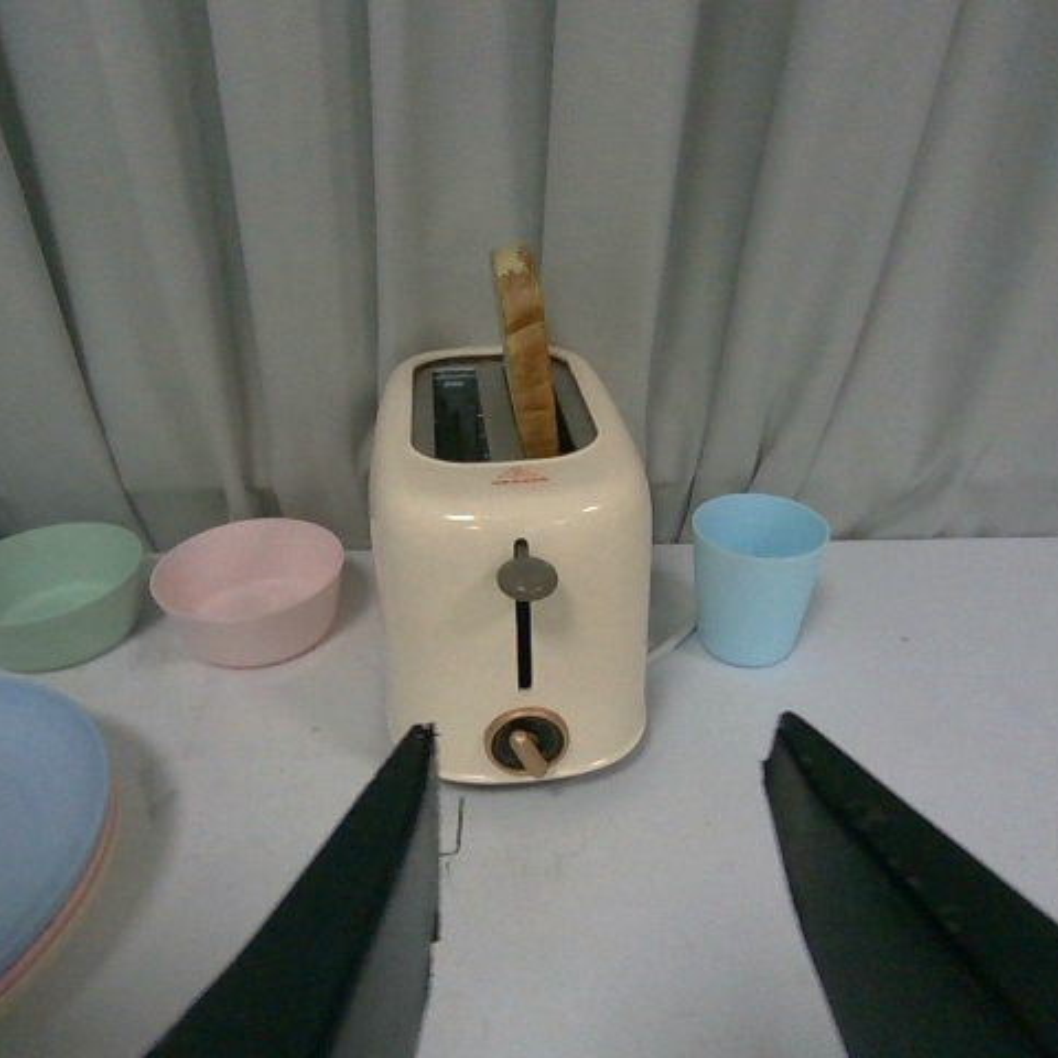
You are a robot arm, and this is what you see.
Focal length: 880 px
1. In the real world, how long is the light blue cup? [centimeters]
approx. 10.2 centimetres
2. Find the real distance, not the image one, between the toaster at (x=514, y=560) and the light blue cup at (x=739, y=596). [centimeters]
approx. 18.9 centimetres
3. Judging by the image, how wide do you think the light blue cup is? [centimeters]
approx. 6.4 centimetres
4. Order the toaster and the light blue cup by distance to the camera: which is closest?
the toaster
